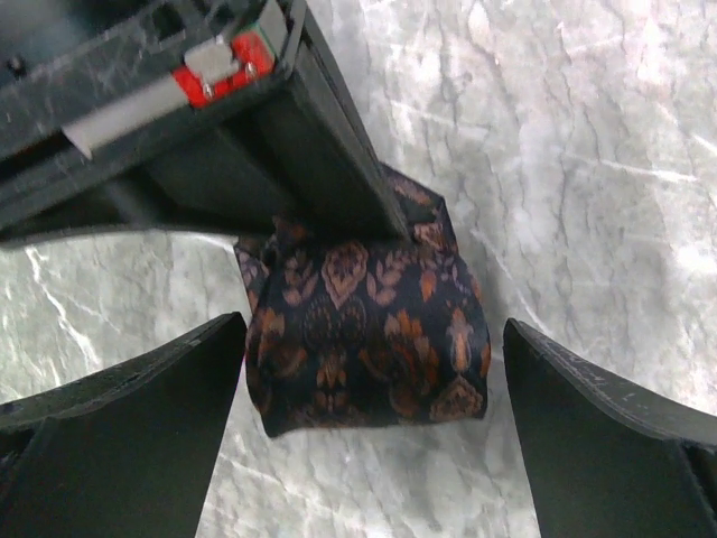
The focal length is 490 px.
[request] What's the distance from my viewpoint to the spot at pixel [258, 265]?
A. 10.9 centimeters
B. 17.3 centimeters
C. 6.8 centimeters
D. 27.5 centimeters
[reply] B
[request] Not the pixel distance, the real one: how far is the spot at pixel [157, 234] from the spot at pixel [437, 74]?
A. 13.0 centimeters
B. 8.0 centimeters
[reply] A
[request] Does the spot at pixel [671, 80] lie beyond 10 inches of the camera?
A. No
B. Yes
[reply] A
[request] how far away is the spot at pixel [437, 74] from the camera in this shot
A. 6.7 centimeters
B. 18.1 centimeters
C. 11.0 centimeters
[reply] B
